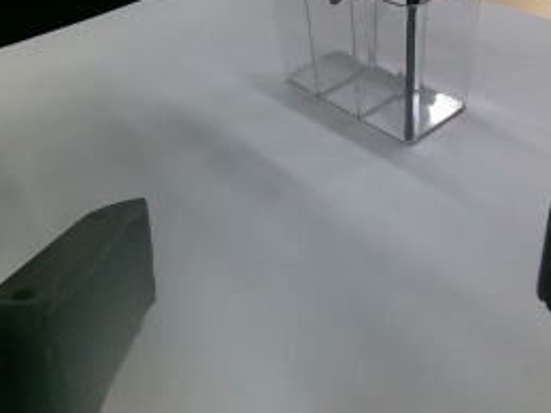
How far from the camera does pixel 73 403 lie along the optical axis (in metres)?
0.068

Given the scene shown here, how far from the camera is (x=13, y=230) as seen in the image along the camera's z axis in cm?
27.9

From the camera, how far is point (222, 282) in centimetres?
22.5

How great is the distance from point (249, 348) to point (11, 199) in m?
0.198

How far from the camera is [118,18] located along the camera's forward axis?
1.652 feet

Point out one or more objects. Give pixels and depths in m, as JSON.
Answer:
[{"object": "holder", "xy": [356, 73], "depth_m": 0.272}]

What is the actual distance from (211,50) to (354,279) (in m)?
0.275

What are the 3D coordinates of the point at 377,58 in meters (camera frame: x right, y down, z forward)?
(0.057, -0.082, 0.249)

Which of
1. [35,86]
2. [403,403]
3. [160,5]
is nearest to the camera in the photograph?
[403,403]

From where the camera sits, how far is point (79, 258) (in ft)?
0.238

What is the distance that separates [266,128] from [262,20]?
17.8 centimetres

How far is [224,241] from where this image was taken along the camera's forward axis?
0.243 metres

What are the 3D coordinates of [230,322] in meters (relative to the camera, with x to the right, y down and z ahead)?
(-0.019, 0.051, 0.208)

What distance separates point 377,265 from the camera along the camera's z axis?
0.215 m

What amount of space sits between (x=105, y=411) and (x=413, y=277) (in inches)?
5.48

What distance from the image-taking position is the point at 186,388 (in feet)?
0.623

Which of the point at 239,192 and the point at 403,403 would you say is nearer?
the point at 403,403

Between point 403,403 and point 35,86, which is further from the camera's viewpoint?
point 35,86
